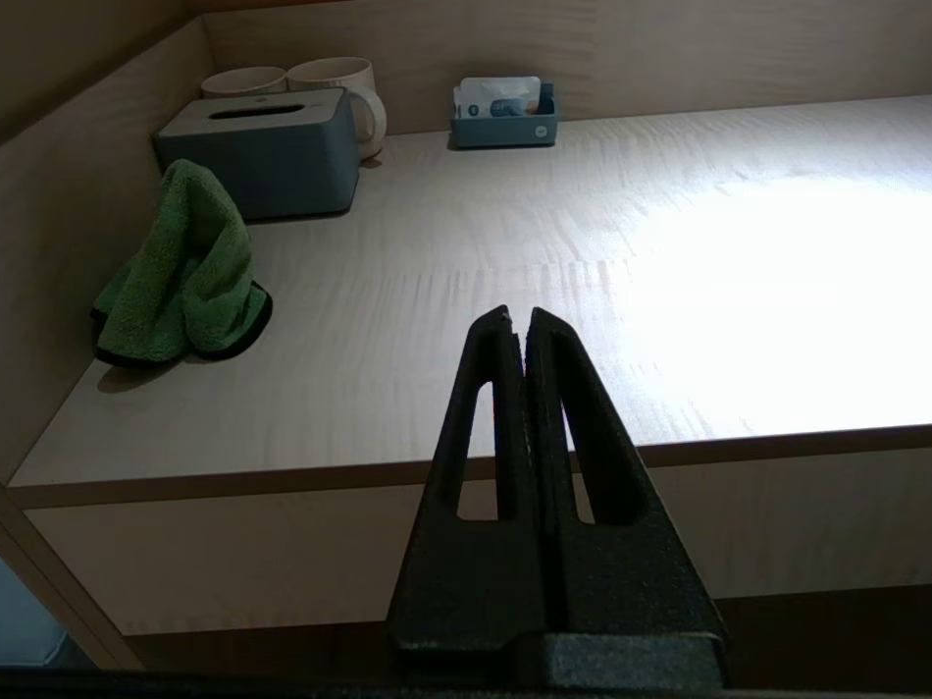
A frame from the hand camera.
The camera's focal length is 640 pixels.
Would the green fluffy cloth at pixel (x=182, y=302) appear on the left or right if this photo were shown mirrored? Answer: Right.
If you stood opposite the camera facing the lens, which side is the tissue box at pixel (x=275, y=145) on, right or left? Answer: Right.
